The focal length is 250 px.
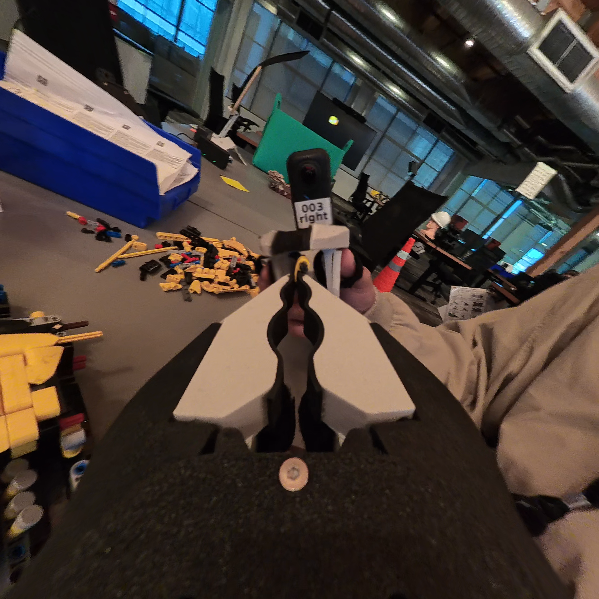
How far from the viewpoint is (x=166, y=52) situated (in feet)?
14.83

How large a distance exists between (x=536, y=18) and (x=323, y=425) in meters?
4.20

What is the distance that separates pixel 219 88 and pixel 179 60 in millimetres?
3517

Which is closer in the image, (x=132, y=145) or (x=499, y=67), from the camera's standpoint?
(x=132, y=145)

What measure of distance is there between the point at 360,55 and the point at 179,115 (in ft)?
14.07

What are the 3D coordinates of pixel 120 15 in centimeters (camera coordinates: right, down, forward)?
(-277.6, -441.5, 390.6)

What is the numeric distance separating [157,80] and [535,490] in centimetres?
647.7

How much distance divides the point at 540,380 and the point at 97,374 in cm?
45.3

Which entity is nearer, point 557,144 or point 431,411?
point 431,411

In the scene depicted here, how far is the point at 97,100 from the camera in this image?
41.4 centimetres

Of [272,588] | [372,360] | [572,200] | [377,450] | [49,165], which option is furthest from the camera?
[572,200]

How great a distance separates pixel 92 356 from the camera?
20.8 centimetres

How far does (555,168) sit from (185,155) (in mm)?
6546

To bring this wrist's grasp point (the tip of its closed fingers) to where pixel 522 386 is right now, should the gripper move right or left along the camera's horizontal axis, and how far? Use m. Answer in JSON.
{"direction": "right", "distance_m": 0.276}

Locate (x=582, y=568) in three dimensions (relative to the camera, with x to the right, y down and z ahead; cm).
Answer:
(21.1, 20.1, 18.8)

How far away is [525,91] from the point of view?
12.150 feet

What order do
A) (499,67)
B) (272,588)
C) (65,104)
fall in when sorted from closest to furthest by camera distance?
(272,588) < (65,104) < (499,67)

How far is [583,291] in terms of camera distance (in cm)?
30.9

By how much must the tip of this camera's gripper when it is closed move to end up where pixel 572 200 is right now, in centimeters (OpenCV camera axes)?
(494.0, -178.3, 439.3)

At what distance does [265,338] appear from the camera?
8.8 cm

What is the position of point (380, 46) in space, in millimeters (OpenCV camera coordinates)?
(1424, -4457, 4419)

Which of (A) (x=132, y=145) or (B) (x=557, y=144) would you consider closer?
(A) (x=132, y=145)

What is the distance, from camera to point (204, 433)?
6.0 centimetres

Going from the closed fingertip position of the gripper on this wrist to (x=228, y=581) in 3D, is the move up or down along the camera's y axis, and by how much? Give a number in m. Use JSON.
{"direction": "down", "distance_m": 0.057}

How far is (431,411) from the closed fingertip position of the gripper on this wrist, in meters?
0.10

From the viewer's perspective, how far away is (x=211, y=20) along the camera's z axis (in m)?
4.75

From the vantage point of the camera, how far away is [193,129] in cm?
117.6
